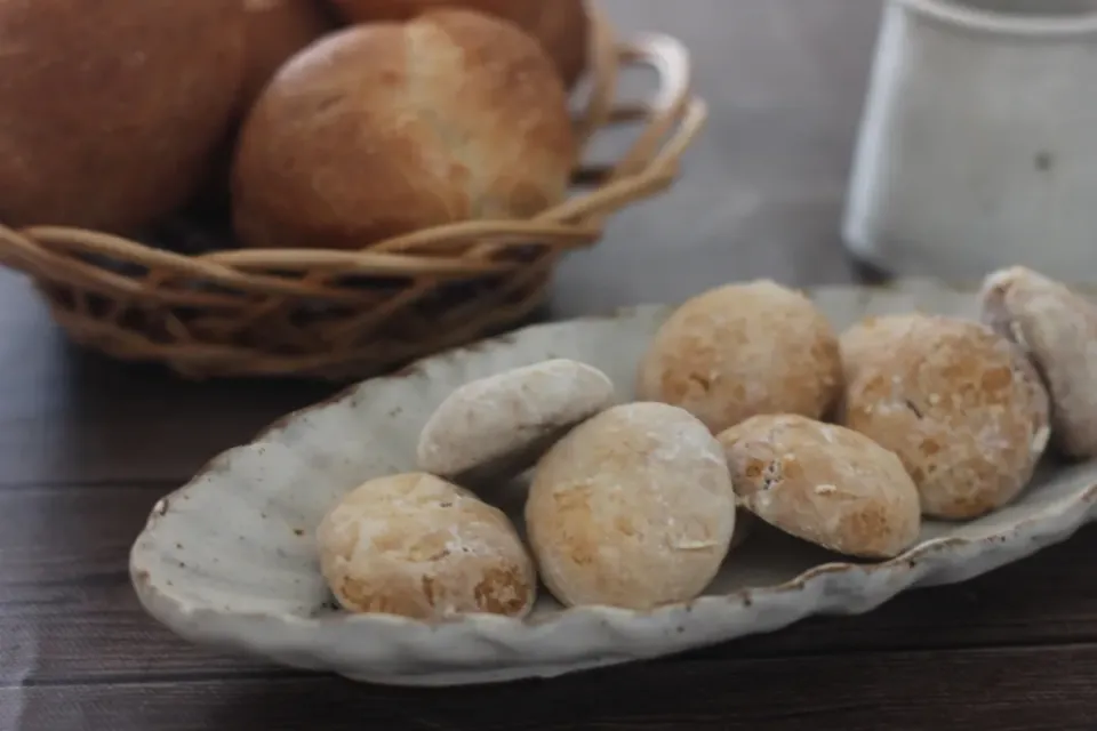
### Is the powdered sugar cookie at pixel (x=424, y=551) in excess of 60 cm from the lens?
No.

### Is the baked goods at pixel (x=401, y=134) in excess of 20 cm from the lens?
Yes.

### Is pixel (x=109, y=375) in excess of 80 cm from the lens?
No.

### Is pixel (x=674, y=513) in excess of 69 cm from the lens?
No.

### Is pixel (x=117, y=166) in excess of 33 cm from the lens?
Yes.

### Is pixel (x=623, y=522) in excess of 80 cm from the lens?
No.

